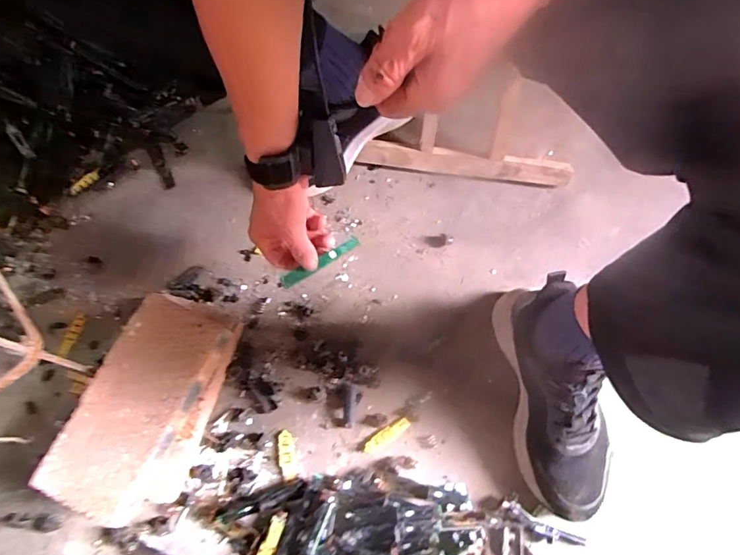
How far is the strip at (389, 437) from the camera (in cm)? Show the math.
Edge pixels: (363, 451), (409, 420)
True span ≈ 6.8 cm
Apparent span = sqrt((409 - 363)^2 + (451 - 420)^2) = 55 px
Focal length ≈ 460 px
Depth = focal length * true span / apparent span = 460 * 6.8 / 55 = 56.9 cm
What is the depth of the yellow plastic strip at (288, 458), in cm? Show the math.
Edge pixels: (285, 429), (288, 480)
True span ≈ 6.2 cm
Apparent span = sqrt((288 - 285)^2 + (480 - 429)^2) = 51 px
Depth = focal length * true span / apparent span = 460 * 6.2 / 51 = 55.9 cm
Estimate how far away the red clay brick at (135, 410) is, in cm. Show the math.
Edge pixels: (214, 307), (85, 517)
True span ≈ 29.0 cm
Apparent span = sqrt((214 - 85)^2 + (517 - 307)^2) = 246 px
Depth = focal length * true span / apparent span = 460 * 29.0 / 246 = 54.2 cm
